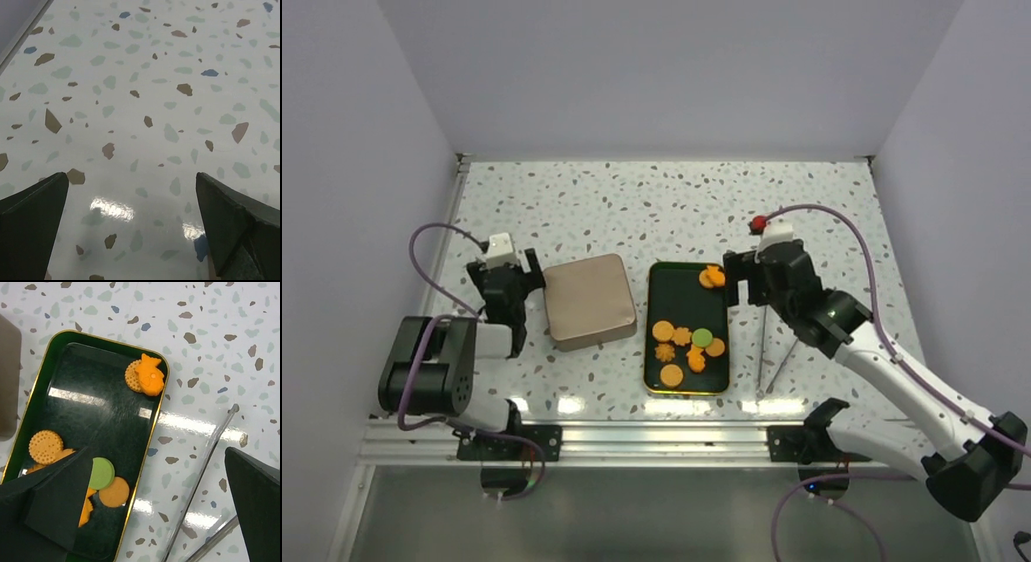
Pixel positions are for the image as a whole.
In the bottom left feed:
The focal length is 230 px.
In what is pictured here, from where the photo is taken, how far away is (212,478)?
32.0cm

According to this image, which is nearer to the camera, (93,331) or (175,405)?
(175,405)

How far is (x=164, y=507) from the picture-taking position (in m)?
0.322

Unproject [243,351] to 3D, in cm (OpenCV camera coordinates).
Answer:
(15.8, -10.8, 33.9)

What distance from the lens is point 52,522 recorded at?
3.83 inches

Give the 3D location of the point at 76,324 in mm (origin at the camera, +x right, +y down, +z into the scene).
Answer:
(-99, -153, 370)

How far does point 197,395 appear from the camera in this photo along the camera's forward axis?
1.107ft

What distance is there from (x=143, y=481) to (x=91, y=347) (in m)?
0.216

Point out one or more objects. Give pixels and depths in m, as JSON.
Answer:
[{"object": "cookies", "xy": [45, 446], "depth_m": 0.333}, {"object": "dark green tin", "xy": [94, 381], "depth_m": 0.352}]

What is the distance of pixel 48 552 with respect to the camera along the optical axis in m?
0.094

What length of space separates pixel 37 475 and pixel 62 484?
0.012 metres

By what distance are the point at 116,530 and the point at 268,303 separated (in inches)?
16.22

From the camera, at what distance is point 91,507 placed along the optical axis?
0.323 metres

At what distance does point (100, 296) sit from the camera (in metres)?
0.373

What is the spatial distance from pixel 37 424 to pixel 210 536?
0.981 feet

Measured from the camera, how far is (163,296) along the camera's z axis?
36.2 centimetres

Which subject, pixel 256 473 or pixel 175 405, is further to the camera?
pixel 175 405

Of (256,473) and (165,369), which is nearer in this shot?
(256,473)
